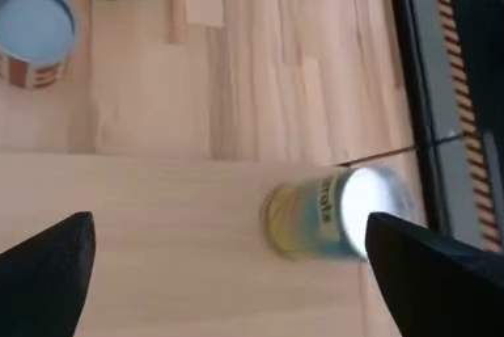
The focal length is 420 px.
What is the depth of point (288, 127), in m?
0.45
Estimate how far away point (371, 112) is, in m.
0.50
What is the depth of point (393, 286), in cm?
9.5
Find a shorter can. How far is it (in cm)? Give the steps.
Position in the image: (318, 210)
Endpoints: (263, 227), (413, 206)
Apparent size = √((413 − 263)² + (227 − 206)²) = 151 px
True size ≈ 11.4 cm
Distance from the camera = focal length × true size ÷ apparent size = 420 × 11.4 ÷ 151 = 31.7 cm
